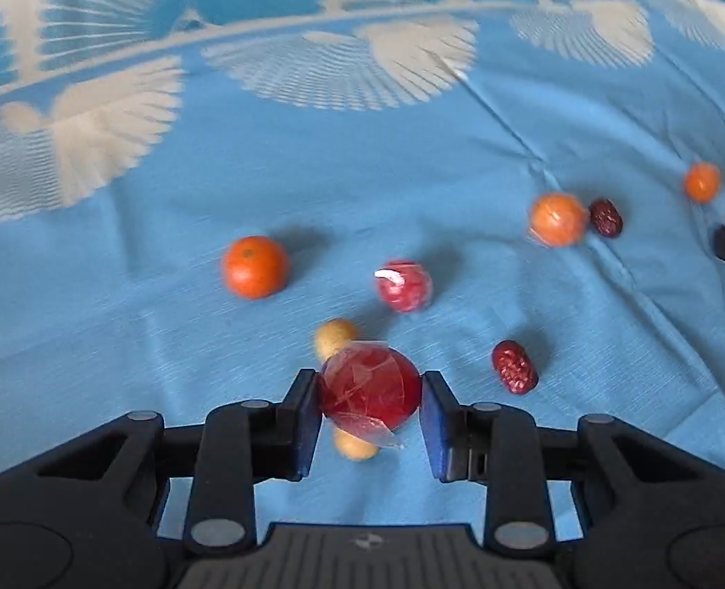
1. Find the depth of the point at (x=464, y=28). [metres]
0.491
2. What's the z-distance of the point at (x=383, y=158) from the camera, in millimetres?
378
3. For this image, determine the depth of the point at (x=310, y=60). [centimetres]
44.0
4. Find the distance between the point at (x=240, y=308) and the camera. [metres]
0.303
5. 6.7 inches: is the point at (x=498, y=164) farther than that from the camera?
yes
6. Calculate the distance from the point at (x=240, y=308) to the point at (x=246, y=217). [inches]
2.8
